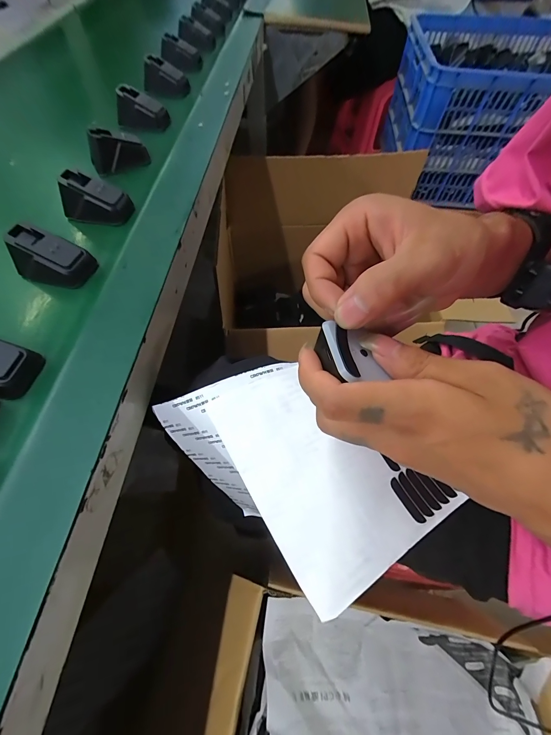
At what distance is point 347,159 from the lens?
0.736m

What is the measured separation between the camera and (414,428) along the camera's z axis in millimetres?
151

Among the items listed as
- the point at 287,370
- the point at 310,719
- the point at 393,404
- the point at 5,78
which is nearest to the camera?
the point at 393,404

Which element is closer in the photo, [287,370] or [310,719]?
[287,370]

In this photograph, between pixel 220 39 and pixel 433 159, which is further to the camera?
pixel 433 159

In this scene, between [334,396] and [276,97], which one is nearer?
[334,396]

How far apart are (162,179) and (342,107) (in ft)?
4.583

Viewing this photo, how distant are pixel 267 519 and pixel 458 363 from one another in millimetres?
157

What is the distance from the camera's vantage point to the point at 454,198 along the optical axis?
2.861 feet

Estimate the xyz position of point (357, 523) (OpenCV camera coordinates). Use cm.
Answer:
(6.0, 11.4, 23.0)

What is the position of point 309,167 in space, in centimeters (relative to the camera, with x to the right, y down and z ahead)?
(7.9, -47.2, 74.2)

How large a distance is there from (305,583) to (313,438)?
0.317 feet

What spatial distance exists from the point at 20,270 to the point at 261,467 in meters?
0.302

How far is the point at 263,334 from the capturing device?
70.2 cm

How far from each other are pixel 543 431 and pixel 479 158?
36.97 inches

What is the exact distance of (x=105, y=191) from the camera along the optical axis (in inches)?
13.39

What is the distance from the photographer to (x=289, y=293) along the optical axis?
1043 mm

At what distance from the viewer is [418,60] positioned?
74.8 cm

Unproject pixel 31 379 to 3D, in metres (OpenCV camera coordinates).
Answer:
(-0.199, 0.009, 0.256)

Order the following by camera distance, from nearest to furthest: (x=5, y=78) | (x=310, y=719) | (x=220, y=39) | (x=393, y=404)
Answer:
(x=393, y=404)
(x=310, y=719)
(x=220, y=39)
(x=5, y=78)

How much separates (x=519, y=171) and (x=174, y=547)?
1.015 metres

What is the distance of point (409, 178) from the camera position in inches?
31.01

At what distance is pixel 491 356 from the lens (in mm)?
359
